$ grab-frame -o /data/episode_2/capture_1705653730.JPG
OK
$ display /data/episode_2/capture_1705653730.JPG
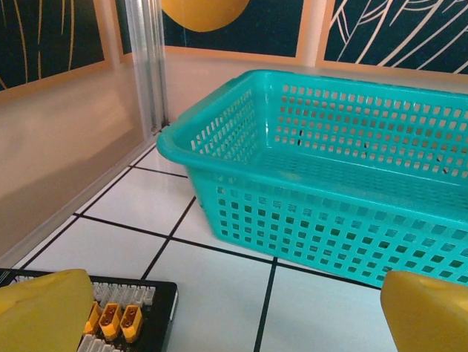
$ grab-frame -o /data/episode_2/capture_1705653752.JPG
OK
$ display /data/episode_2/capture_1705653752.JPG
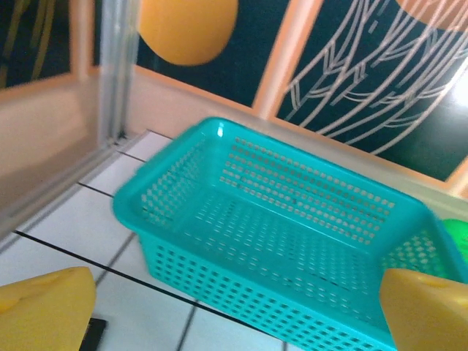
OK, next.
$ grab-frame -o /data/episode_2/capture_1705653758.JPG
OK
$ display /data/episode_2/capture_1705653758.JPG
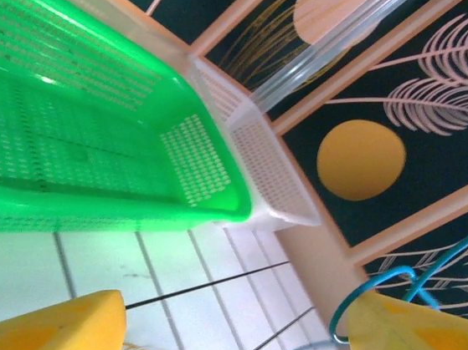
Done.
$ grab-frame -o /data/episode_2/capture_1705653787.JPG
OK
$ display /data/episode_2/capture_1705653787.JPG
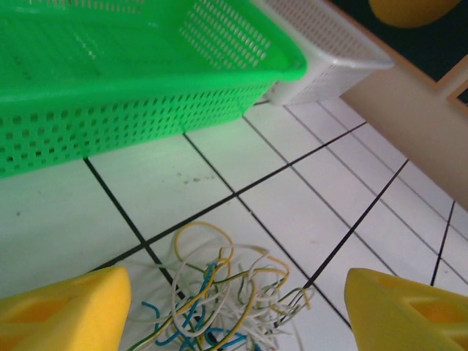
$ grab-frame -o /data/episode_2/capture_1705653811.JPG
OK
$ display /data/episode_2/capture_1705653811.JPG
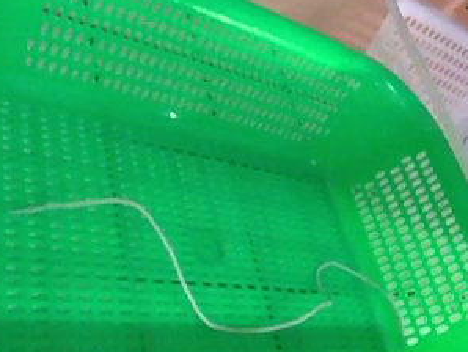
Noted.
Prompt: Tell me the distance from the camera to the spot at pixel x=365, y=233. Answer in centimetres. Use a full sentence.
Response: The spot at pixel x=365, y=233 lies at roughly 49 cm from the camera.

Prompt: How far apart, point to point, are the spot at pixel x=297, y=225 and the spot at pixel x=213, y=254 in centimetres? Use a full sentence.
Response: From the spot at pixel x=297, y=225 to the spot at pixel x=213, y=254 it is 9 cm.

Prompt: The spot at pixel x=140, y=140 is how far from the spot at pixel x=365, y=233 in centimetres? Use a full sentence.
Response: The distance of the spot at pixel x=365, y=233 from the spot at pixel x=140, y=140 is about 20 cm.

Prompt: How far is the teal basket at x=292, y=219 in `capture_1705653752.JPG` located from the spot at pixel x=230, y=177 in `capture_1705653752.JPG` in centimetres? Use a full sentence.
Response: Measured in 3D, the distance from the teal basket at x=292, y=219 in `capture_1705653752.JPG` to the spot at pixel x=230, y=177 in `capture_1705653752.JPG` is 12 cm.

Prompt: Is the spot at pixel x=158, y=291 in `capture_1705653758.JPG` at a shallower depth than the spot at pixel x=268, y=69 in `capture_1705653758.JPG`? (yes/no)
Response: yes

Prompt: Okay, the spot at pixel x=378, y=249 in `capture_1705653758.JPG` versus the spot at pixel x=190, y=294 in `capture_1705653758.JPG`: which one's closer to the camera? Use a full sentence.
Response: From the camera's viewpoint, the closer of the spot at pixel x=378, y=249 in `capture_1705653758.JPG` and the spot at pixel x=190, y=294 in `capture_1705653758.JPG` is the spot at pixel x=190, y=294 in `capture_1705653758.JPG`.

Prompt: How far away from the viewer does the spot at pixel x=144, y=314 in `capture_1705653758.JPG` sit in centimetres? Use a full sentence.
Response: The distance between the lens and the spot at pixel x=144, y=314 in `capture_1705653758.JPG` is 32 cm.

